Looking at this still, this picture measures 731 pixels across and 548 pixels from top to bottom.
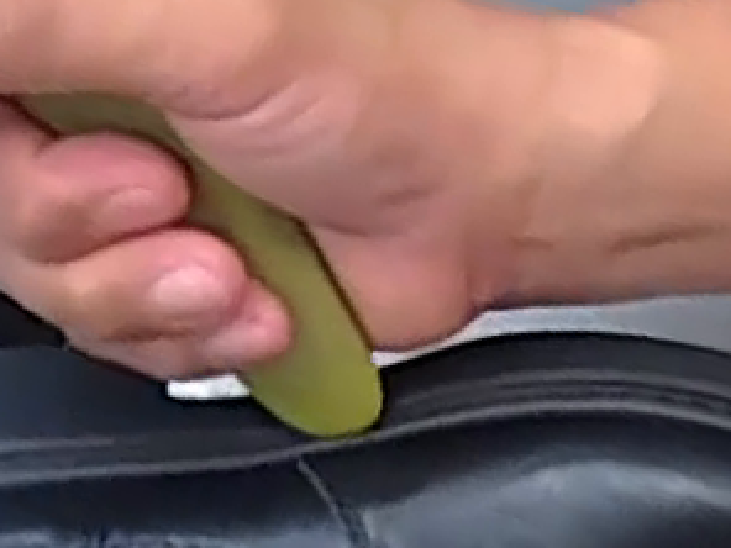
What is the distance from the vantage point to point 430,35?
27.2cm

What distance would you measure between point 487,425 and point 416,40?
8.2 centimetres

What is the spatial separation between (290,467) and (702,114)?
0.101 m

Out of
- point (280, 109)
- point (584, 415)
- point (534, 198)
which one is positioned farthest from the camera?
point (584, 415)

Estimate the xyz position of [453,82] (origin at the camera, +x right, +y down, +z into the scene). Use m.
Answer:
(0.015, -0.032, 0.271)

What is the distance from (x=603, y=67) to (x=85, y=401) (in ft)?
0.389

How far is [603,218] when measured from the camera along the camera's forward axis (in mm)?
294

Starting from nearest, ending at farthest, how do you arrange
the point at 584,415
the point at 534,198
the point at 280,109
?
the point at 280,109
the point at 534,198
the point at 584,415

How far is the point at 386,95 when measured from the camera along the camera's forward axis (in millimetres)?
264

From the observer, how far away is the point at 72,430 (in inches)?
12.26

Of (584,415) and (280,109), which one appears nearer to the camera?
(280,109)

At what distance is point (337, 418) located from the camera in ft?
1.017

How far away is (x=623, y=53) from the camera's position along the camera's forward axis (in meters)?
0.292

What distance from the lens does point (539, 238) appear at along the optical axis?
29.1cm

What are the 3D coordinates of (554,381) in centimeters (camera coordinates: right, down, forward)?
(3.6, 2.0, 31.4)

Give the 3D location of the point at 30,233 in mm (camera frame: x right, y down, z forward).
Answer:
(-58, -7, 274)

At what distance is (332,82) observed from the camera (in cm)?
25.6

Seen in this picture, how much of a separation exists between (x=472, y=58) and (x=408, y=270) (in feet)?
0.132

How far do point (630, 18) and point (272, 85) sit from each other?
8.1 cm

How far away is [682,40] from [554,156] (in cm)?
3.8

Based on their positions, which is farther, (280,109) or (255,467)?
(255,467)

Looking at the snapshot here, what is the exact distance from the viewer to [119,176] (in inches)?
10.60
